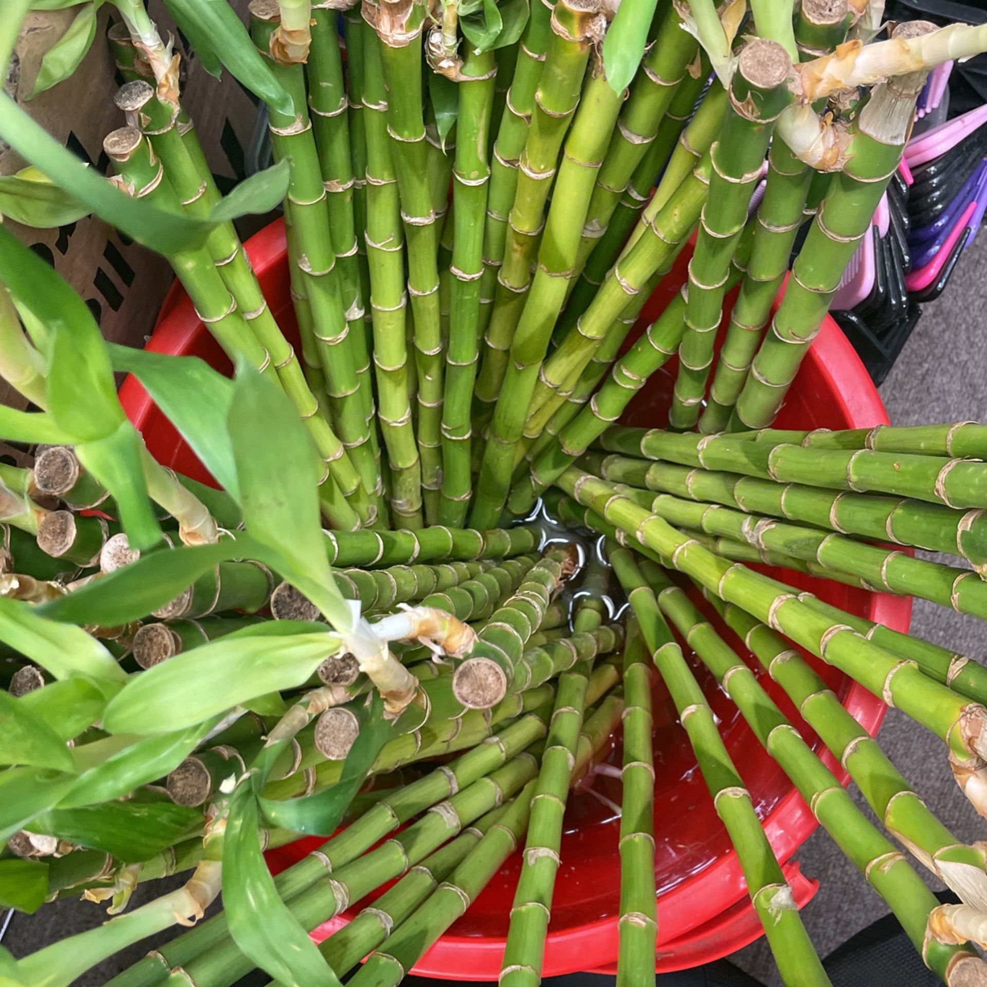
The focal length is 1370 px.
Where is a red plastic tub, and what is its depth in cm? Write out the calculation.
Position in the image: (683, 790)
Edge pixels: (280, 228), (754, 933)
Span in pixels = sqrt((754 - 280)^2 + (933 - 228)^2) = 850 px
Real span ≈ 42.1 cm
Distance = focal length * real span / span in pixels = 1370 * 42.1 / 850 = 67.9 cm
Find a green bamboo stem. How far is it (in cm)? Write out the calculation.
Position in the image: (389, 298)
Edge pixels: (365, 30), (408, 527)
Span in pixels = sqrt((408 - 365)^2 + (527 - 30)^2) = 499 px
Real span ≈ 24.3 cm
Distance = focal length * real span / span in pixels = 1370 * 24.3 / 499 = 66.7 cm
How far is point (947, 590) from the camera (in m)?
0.56
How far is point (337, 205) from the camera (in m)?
0.65
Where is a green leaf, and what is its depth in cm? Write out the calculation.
Position in the image: (284, 489)
Edge pixels: (242, 364), (336, 628)
Span in pixels = sqrt((336 - 242)^2 + (628 - 364)^2) = 280 px
Real span ≈ 8.8 cm
Distance = focal length * real span / span in pixels = 1370 * 8.8 / 280 = 43.1 cm
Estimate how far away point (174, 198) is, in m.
0.59
